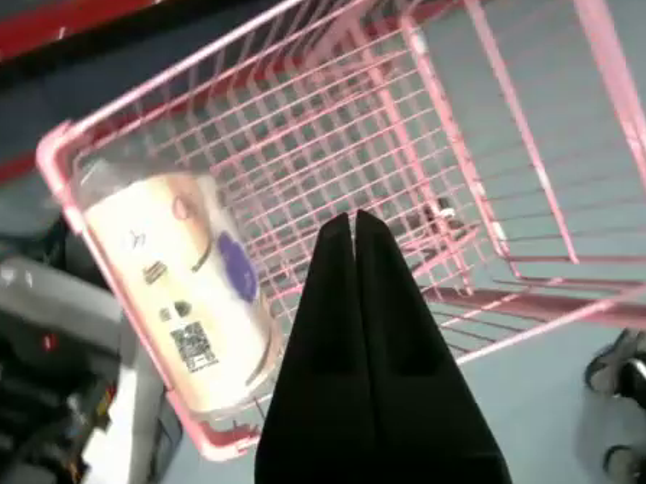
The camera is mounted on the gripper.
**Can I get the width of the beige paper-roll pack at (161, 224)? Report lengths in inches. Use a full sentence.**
The beige paper-roll pack at (161, 224) is approximately 4.3 inches in width.

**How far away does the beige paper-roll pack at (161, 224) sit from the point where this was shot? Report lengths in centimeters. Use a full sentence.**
The beige paper-roll pack at (161, 224) lies at roughly 35.3 centimeters from the camera.

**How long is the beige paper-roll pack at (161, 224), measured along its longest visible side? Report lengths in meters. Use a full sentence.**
The length of the beige paper-roll pack at (161, 224) is about 0.187 meters.

